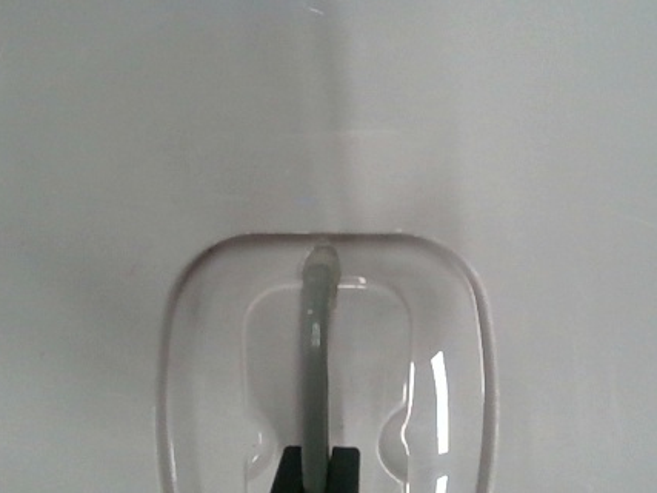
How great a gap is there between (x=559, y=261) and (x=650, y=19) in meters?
0.070

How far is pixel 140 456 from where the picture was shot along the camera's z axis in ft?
0.566

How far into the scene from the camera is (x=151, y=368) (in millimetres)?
170

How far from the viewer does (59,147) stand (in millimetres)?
167

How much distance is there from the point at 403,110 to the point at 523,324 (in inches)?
2.72

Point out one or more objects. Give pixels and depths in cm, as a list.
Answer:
- lid handle (317,364): 16.5 cm

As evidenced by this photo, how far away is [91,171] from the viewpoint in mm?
167

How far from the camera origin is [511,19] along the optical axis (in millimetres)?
162

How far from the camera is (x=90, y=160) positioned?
16.7 cm

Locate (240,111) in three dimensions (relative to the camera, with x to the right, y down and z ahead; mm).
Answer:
(-24, -36, 165)

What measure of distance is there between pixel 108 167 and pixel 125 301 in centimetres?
3.7

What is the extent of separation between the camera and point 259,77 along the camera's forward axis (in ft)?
0.538

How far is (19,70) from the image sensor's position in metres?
0.165

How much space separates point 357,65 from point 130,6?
62mm

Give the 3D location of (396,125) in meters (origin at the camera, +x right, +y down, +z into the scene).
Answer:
(0.019, -0.033, 0.165)
